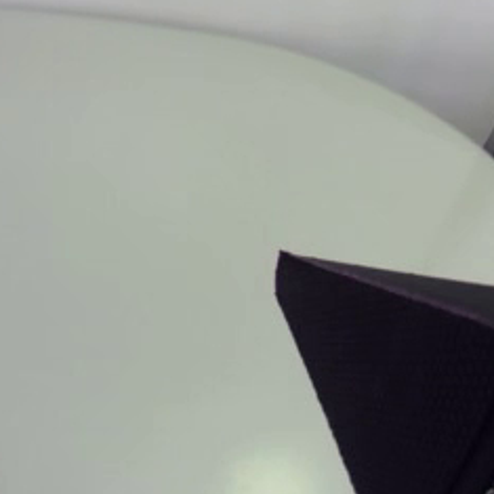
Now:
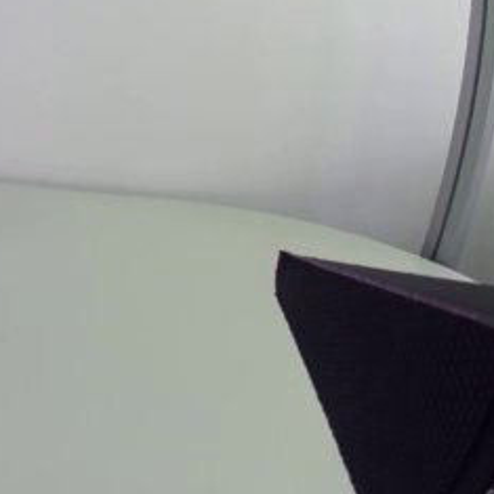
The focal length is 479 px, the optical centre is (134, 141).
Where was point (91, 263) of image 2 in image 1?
[146, 118]
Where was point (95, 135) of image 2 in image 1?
out of view
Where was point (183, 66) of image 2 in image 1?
out of view
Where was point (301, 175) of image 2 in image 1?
[376, 29]
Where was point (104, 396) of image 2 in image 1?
[148, 290]
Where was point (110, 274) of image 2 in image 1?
[166, 132]
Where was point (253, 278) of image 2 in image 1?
[315, 150]
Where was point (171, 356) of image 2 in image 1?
[221, 243]
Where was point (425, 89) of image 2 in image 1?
out of view
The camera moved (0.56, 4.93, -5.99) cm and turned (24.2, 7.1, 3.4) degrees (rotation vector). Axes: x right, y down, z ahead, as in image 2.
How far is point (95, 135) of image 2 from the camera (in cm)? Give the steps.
In image 1: out of view, so can't triangulate
Depth ≈ 80.2 cm
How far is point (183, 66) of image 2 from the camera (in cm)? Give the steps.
In image 1: out of view, so can't triangulate
Depth ≈ 78.5 cm
